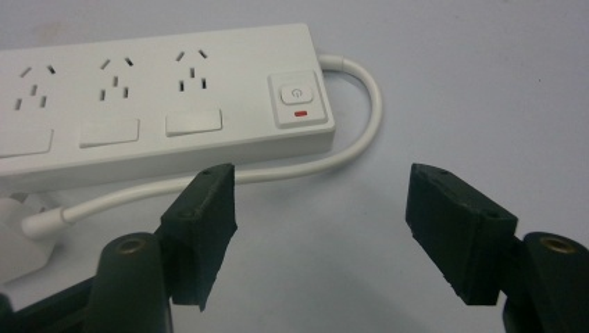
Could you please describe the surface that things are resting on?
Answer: A plain, pale, smooth surface
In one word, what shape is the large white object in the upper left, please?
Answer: Rectangular
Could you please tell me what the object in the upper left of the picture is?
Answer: A white power strip
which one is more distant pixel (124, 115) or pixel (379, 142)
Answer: pixel (379, 142)
